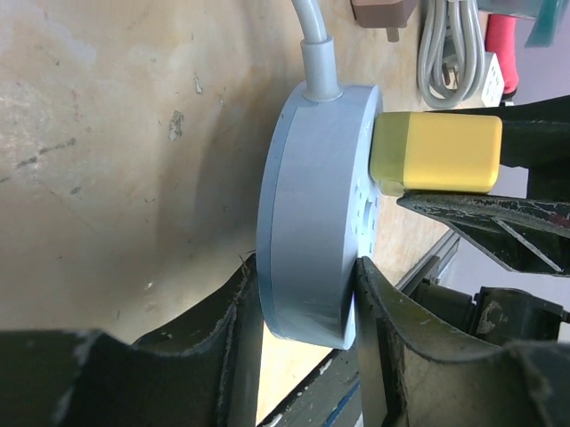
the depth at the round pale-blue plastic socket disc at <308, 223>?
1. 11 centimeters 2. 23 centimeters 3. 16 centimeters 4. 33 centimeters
1
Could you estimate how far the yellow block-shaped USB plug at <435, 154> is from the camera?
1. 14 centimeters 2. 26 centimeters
1
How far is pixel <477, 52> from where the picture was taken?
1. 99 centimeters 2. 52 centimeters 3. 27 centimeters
3
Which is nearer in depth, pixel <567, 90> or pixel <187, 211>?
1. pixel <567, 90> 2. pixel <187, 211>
2
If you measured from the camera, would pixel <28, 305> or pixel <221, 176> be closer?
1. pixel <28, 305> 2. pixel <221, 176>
1
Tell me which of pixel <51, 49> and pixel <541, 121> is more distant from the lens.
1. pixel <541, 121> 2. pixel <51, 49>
1
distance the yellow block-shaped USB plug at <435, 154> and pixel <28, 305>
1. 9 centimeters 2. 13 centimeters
2
